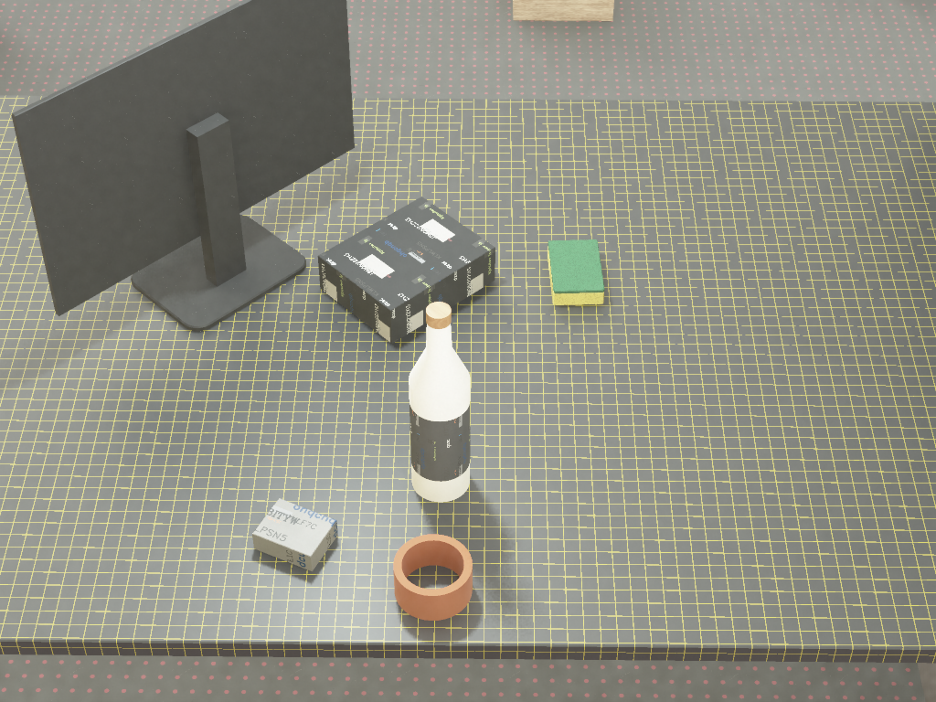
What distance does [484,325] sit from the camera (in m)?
2.462

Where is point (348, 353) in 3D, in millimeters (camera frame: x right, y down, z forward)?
(-168, 3, 2421)

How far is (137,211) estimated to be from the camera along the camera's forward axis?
234.8 centimetres

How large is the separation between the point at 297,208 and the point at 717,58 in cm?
205.7

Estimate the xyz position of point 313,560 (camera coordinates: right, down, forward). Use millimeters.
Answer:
(-192, 260, 2128)

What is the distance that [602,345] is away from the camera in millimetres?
2433

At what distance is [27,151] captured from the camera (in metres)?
2.154

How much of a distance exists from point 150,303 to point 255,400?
262mm

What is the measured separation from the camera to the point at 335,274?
2463 millimetres

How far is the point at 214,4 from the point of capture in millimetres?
4602

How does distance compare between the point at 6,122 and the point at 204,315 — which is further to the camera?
the point at 6,122

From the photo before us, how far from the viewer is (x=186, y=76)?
2.285 m

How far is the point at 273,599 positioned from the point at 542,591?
12.98 inches

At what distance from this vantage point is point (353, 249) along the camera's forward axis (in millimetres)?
2483

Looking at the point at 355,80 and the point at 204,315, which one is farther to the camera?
the point at 355,80

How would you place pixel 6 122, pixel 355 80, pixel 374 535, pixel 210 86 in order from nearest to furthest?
pixel 374 535 < pixel 210 86 < pixel 6 122 < pixel 355 80

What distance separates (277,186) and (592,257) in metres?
0.475
